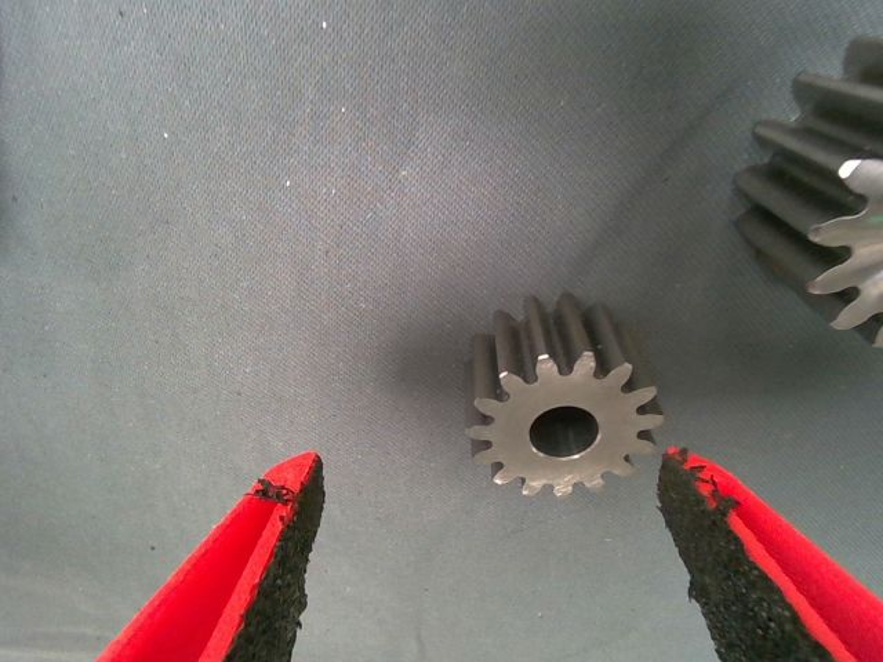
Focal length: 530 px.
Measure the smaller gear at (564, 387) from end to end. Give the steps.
Real span ~ 4.5 cm
Edges: (562, 495), (567, 294)
Span in the image = sqrt((567 - 562)**2 + (495 - 294)**2) = 201 px
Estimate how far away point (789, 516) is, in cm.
15.7
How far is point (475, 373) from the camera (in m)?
0.115
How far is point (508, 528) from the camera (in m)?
0.163
